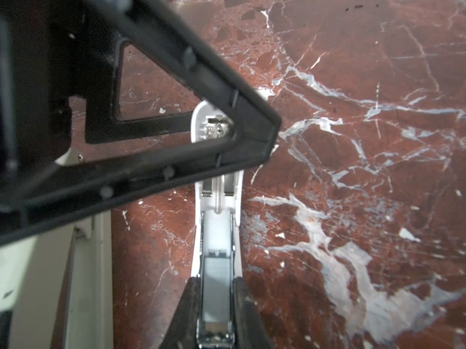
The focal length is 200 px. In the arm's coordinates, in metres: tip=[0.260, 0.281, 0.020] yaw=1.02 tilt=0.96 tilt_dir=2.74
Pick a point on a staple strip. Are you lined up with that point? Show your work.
Staple strip: pixel (217, 297)
Going straight down, the gripper lands at: (210, 286)
Gap right in the image ~ 0.005 m
Gap up in the image ~ -0.004 m
Image right, in the arm's axes = (cos(yaw), sin(yaw)) = (cos(1.02), sin(1.02)) = (0.523, 0.852)
Image up, in the arm's axes = (-sin(yaw), cos(yaw)) = (-0.852, 0.523)
Move = gap right * image right + gap up * image up = 0.005 * (0.523, 0.852) + (-0.004) * (-0.852, 0.523) = (0.006, 0.002) m
Goal = tip + move = (0.260, 0.281) + (0.006, 0.002) = (0.266, 0.283) m
Length of the move = sqrt(0.006**2 + 0.002**2) = 0.006 m
Lined up (within 0.02 m)? 0.006 < 0.02, so yes
